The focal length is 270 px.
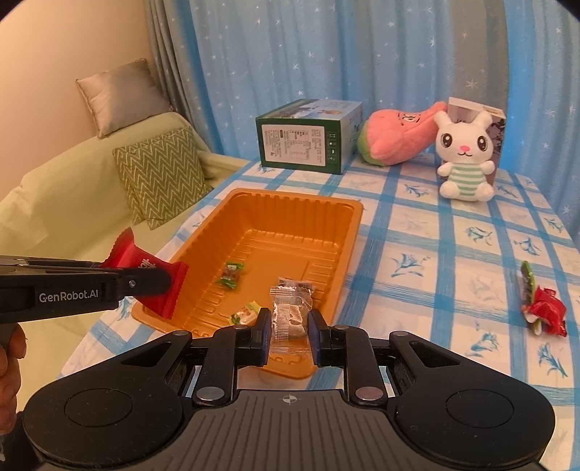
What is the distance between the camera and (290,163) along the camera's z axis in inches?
24.37

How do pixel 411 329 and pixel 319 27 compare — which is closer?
pixel 411 329

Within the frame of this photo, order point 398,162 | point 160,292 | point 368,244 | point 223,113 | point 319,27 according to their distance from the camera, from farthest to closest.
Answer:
1. point 223,113
2. point 319,27
3. point 398,162
4. point 368,244
5. point 160,292

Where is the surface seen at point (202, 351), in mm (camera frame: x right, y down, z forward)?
(-29, 34, 83)

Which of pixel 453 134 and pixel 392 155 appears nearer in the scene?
pixel 453 134

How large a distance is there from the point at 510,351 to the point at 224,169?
1269 millimetres

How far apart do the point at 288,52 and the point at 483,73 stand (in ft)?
2.197

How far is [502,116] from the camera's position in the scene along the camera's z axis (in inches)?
15.03

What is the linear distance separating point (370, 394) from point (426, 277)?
13.28 inches

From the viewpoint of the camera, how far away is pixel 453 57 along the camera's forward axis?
0.476 meters

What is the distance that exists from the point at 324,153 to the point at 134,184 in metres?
0.909

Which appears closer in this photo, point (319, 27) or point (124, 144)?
point (319, 27)

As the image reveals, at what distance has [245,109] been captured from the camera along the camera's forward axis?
3.759 ft

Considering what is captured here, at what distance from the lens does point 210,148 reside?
4.645 feet

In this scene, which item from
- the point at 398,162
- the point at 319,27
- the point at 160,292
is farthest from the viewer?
the point at 319,27

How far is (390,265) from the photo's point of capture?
0.370 meters

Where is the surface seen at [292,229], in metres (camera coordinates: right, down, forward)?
(0.006, -0.034, 0.435)

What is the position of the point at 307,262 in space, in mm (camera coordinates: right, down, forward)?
(28, 17, 391)

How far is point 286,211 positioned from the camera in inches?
16.70

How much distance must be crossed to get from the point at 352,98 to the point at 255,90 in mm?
463

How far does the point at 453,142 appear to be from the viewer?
0.424 metres

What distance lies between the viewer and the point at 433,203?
0.472 metres

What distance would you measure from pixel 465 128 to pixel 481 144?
1.70 inches
